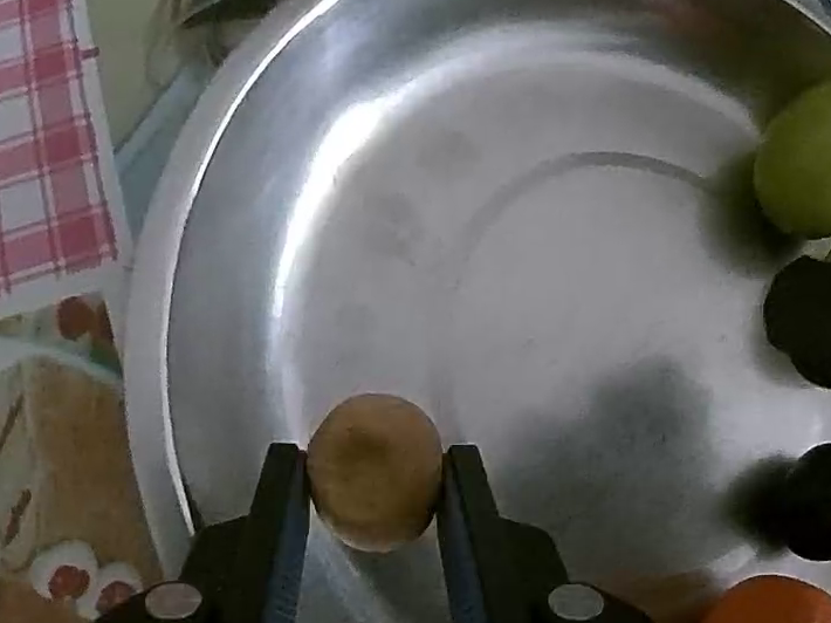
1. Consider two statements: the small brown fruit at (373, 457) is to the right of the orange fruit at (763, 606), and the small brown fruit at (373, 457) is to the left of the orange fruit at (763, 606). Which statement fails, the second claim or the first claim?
the first claim
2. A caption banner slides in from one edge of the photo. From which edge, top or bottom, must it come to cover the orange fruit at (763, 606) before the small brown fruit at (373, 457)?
bottom
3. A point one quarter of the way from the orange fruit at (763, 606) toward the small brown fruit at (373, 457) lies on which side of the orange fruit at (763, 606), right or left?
left
